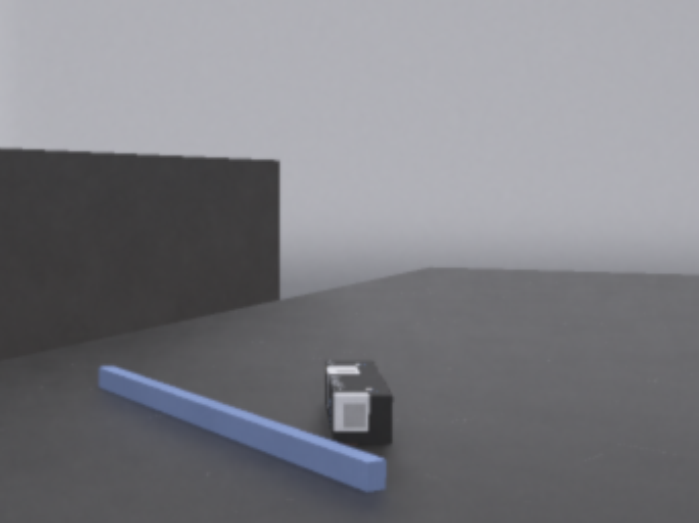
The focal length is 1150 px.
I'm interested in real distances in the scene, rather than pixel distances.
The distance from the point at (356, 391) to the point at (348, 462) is 0.07 meters.
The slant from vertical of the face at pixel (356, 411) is 0°.
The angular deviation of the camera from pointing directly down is 86°.
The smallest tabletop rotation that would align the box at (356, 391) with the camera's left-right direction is 86°.
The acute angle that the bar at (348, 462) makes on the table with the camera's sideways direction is 55°.
